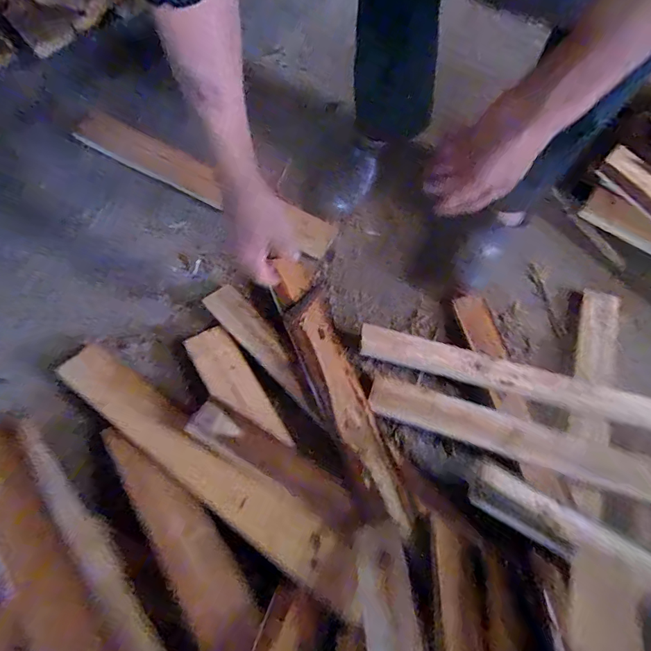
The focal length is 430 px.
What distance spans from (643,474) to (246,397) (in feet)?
1.799

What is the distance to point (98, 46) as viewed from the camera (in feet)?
2.107

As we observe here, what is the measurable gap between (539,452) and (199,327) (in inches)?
19.46

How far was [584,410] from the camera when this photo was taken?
1.981 ft

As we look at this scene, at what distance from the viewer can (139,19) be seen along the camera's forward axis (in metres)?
0.649

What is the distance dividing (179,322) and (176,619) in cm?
37.7

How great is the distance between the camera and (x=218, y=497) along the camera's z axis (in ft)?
1.639

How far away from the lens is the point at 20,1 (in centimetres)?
55.8

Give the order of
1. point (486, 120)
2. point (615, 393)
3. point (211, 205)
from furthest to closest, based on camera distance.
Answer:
1. point (211, 205)
2. point (615, 393)
3. point (486, 120)

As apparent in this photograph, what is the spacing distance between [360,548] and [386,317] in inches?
13.02

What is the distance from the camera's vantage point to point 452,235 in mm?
675

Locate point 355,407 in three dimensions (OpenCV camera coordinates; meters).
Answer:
(0.040, 0.108, 0.562)

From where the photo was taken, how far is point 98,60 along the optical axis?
0.651 metres

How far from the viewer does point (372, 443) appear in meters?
0.543

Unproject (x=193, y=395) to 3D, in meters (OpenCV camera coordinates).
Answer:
(-0.176, 0.094, 0.572)

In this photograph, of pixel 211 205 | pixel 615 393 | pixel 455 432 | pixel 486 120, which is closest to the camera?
pixel 486 120

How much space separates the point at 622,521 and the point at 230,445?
50.5cm

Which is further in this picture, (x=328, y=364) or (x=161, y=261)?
(x=161, y=261)

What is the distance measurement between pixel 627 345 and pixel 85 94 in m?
0.934

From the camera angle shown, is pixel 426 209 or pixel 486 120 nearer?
pixel 486 120

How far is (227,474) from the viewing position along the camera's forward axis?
0.514 metres

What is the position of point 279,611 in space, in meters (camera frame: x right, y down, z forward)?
(-0.045, 0.282, 0.421)
